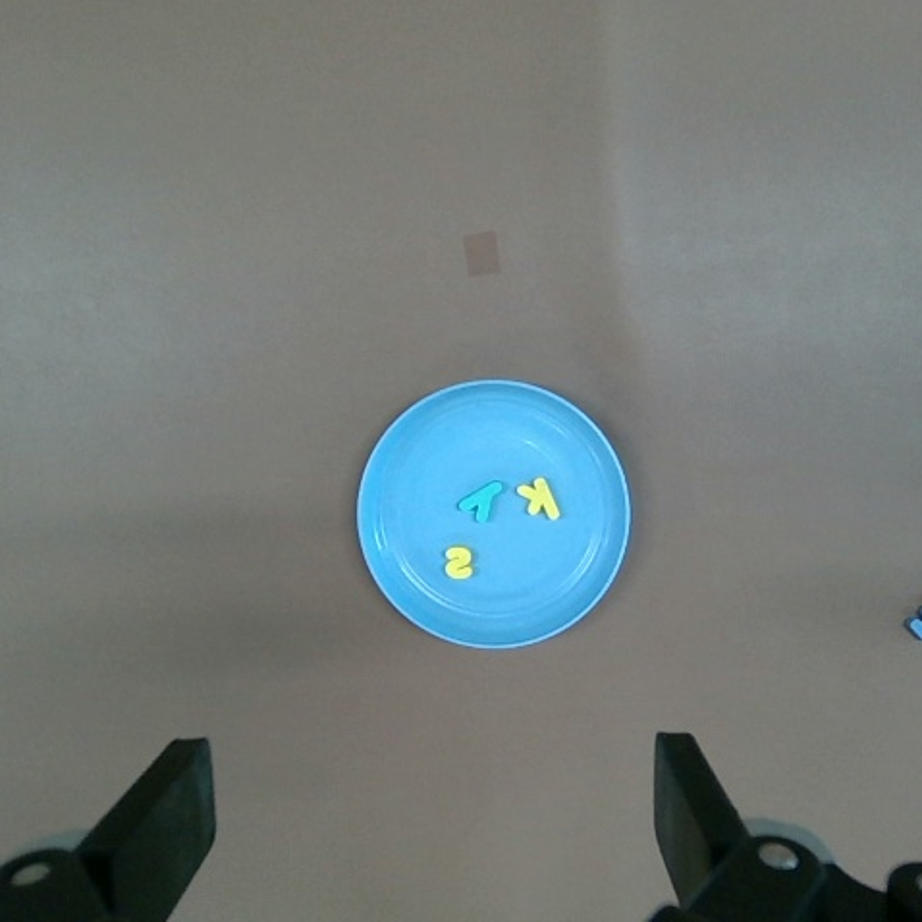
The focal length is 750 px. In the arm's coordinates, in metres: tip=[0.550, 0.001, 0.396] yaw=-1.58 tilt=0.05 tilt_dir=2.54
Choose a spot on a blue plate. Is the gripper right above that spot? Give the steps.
Blue plate: at (492, 492)
Going straight down, the gripper lands at: (486, 481)
Gap right in the picture ≈ 0.005 m
Gap up in the picture ≈ -0.008 m
Picture right, in the arm's axes = (cos(yaw), sin(yaw)) = (cos(-1.58), sin(-1.58)) = (-0.009, -1.000)
Picture up, in the arm's axes = (-sin(yaw), cos(yaw)) = (1.000, -0.009)
Move = gap right × picture right + gap up × picture up = 0.005 × (-0.009, -1.000) + (-0.008) × (1.000, -0.009) = (-0.008, -0.005) m
Target = tip + move = (0.550, 0.001) + (-0.008, -0.005) = (0.542, -0.004) m
Distance to move = √((-0.008)² + (-0.005)²) = 0.009 m
Lined up (within 0.02 m)? 0.009 < 0.02, so yes
